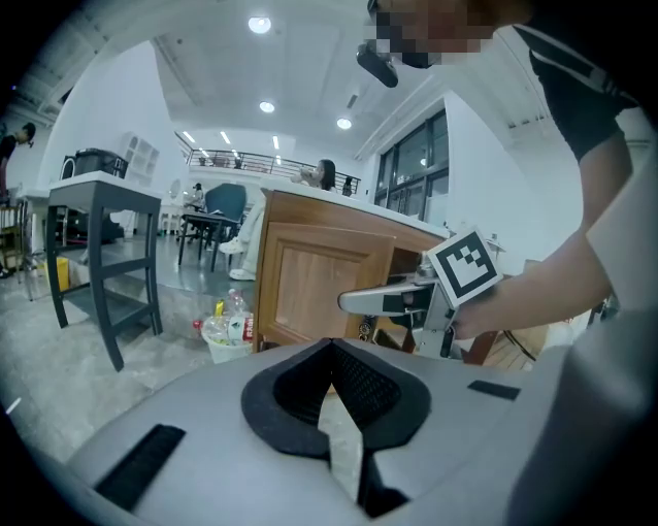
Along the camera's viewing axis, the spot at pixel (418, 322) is 173 millimeters out.
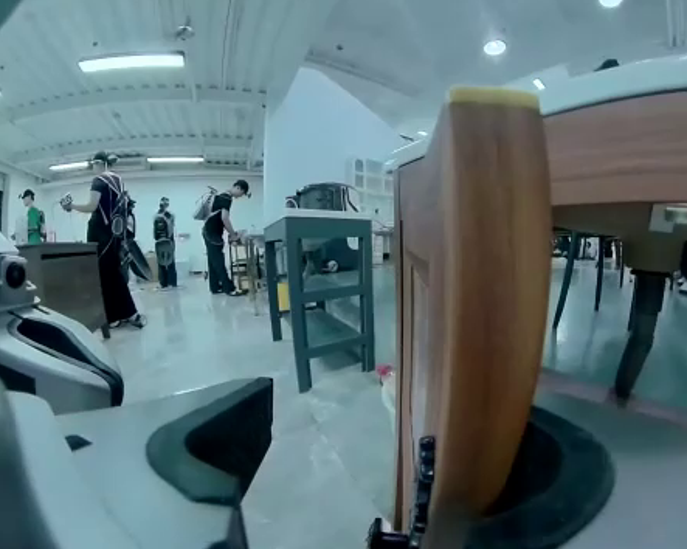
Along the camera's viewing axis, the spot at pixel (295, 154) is 3025 millimeters out.
